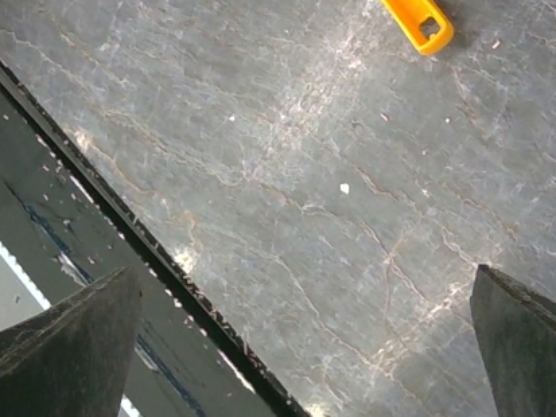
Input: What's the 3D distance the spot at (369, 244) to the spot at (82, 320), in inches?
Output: 11.7 inches
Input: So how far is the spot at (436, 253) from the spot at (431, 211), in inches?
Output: 1.1 inches
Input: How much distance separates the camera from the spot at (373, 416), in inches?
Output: 16.5 inches
